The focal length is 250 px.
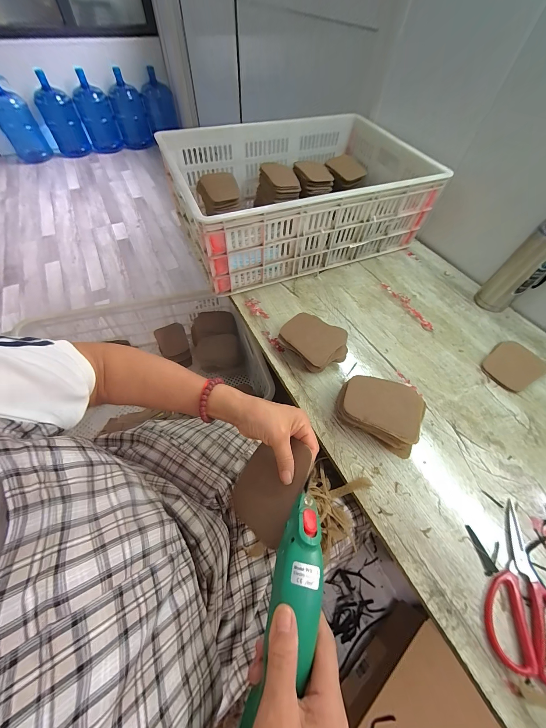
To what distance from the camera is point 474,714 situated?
52.5cm

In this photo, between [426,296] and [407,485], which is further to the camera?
[426,296]

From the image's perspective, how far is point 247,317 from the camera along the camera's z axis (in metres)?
0.575

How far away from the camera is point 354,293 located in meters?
0.641

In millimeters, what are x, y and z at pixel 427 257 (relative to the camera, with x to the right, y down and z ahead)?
(452, -312, 743)

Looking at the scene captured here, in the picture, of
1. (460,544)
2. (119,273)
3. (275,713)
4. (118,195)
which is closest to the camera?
(275,713)

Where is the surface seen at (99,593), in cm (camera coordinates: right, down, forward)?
(-11.4, 15.0, 16.7)

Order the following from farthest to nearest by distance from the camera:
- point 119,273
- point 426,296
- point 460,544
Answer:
point 119,273 → point 426,296 → point 460,544

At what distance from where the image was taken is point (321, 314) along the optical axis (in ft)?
1.955

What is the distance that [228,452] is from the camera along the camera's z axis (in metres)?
0.430

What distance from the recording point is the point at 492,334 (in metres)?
0.587

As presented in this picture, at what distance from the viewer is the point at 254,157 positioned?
76.9 centimetres

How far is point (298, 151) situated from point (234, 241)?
551 mm

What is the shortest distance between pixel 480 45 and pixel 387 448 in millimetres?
967

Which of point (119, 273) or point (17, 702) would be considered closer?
point (17, 702)

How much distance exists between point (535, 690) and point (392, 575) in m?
0.549

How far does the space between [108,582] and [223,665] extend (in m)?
0.244

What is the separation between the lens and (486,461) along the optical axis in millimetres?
429

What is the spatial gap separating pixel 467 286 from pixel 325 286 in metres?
0.391

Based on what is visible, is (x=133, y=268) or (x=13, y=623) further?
(x=133, y=268)

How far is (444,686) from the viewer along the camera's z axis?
0.558 metres

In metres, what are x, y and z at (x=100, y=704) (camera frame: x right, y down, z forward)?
(-0.098, 0.194, 0.144)

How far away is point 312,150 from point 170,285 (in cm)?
106.1
